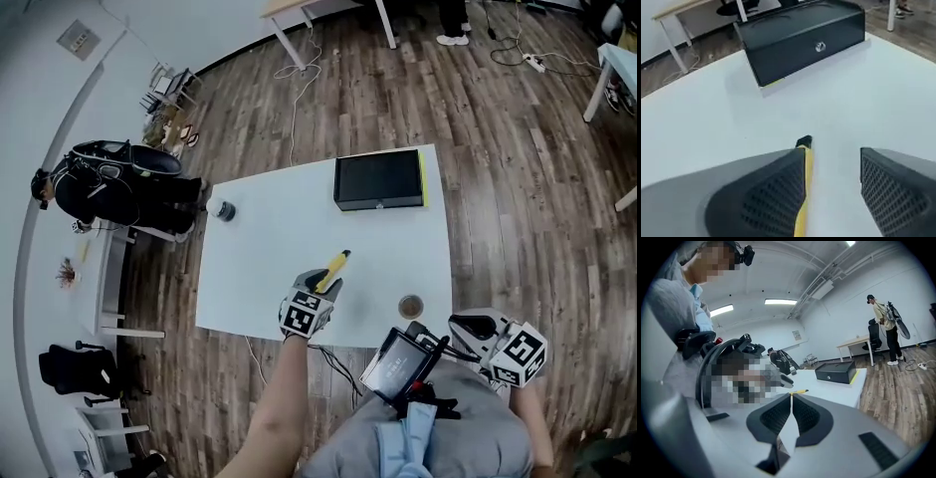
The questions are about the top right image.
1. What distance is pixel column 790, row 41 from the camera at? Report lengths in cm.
25.6
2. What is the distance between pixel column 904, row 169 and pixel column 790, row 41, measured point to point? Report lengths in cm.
24.3
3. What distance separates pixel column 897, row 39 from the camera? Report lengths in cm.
142.1
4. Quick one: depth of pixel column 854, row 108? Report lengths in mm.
241
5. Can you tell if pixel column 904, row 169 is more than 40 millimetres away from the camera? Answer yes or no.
yes
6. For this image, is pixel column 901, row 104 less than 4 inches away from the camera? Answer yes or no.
no
